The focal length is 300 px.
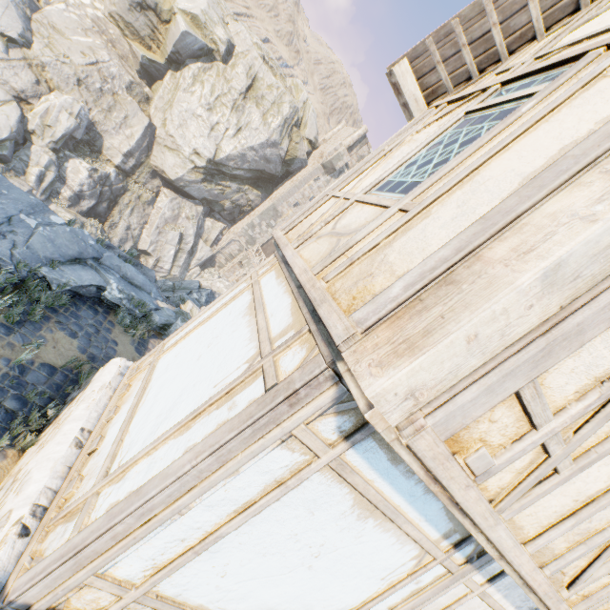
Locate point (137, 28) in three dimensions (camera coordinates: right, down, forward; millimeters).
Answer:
(-13951, -23092, 25438)

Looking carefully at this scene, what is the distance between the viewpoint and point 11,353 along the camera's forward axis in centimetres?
441

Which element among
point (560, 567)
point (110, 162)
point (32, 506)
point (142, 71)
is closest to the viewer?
point (560, 567)

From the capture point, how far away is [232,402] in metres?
2.24

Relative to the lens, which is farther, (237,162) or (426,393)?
(237,162)

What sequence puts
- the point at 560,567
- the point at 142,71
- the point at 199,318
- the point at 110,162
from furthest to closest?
1. the point at 142,71
2. the point at 110,162
3. the point at 199,318
4. the point at 560,567

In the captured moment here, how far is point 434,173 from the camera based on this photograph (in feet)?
8.08

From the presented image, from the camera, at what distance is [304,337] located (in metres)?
2.29

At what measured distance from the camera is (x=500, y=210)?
5.13ft

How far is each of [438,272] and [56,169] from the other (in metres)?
28.0

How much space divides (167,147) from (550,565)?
3295 cm

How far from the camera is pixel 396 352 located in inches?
52.5

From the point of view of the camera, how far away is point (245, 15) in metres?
58.7

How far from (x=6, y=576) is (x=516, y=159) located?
4.59 metres

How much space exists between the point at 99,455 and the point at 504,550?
3.46 m

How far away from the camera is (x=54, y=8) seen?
21969 millimetres

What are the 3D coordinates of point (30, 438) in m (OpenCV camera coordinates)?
(-3.29, 1.61, 3.66)

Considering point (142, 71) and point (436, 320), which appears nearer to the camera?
point (436, 320)

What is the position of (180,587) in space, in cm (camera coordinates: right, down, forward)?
(-96, 219, 236)

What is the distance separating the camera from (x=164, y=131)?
88.5ft

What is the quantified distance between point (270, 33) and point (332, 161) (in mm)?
55748

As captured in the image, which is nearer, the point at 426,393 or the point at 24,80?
the point at 426,393

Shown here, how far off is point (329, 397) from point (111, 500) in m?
1.86
